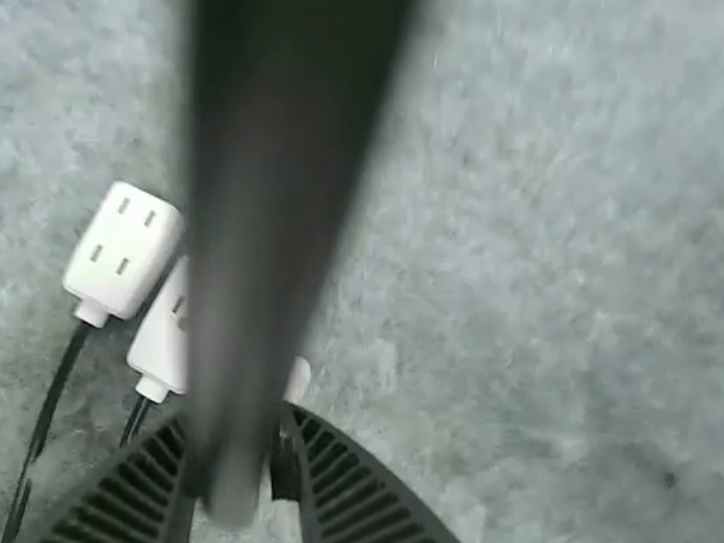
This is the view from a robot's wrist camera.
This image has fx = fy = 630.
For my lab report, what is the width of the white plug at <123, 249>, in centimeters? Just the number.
3.2
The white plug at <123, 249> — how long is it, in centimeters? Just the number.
5.7
